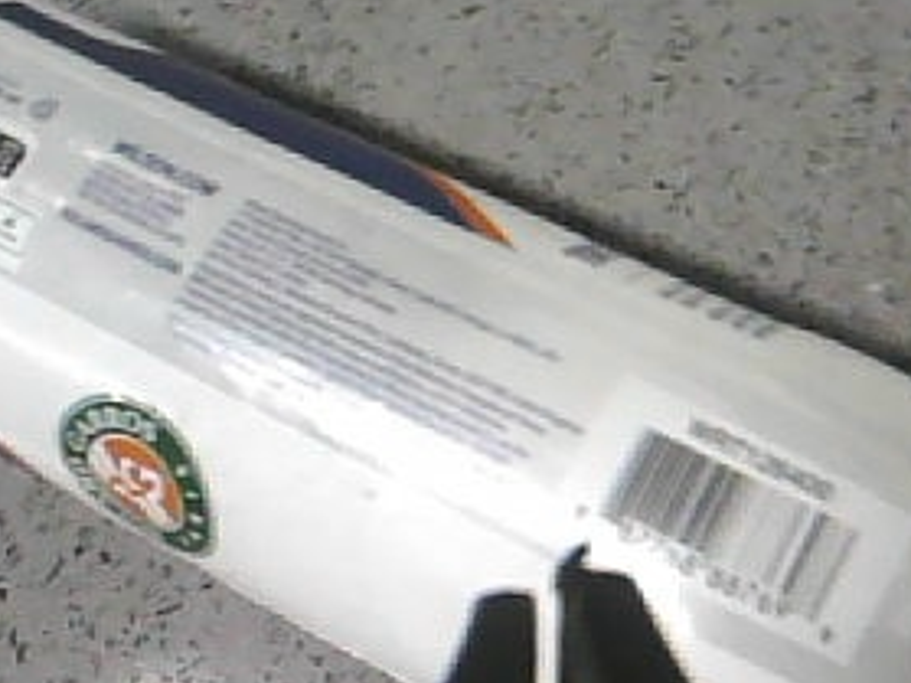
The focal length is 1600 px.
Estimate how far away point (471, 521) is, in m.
0.217
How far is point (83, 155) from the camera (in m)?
0.249
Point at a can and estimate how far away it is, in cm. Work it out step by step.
Pixel: (318, 364)
Edge pixels: (241, 590), (427, 165)
Size in pixels = √((427 - 241)² + (590 - 165)²) = 464 px
Physical size ≈ 7.1 cm
Distance = focal length × physical size / size in pixels = 1600 × 7.1 / 464 = 24.5 cm
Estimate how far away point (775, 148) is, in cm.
29.9
